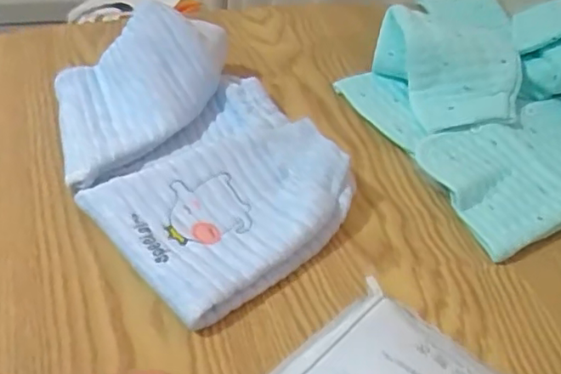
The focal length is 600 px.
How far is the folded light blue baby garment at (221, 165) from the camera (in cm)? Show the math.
Endpoints: (104, 51), (296, 268)
Physical size ~ 22.0 cm
Apparent size = sqrt((296 - 104)**2 + (268 - 51)**2) = 290 px
Depth = focal length * physical size / apparent size = 600 * 22.0 / 290 = 45.5 cm
